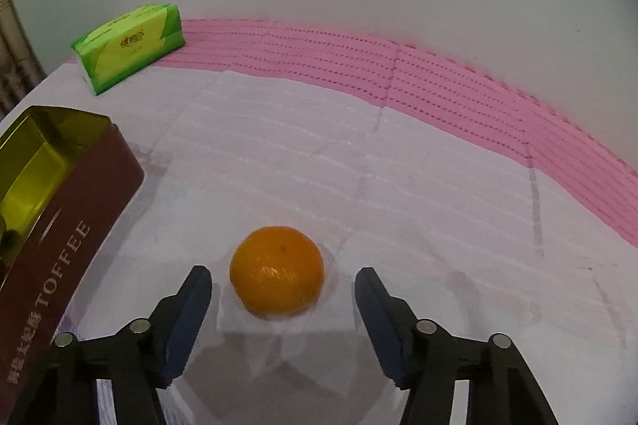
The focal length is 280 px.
- From the camera's view, would pushing the lone orange seen at (277,270) on its right side make it slide toward the green tissue pack?
= yes
- Does the green tissue pack appear somewhere other than left of the photo's centre?
= no
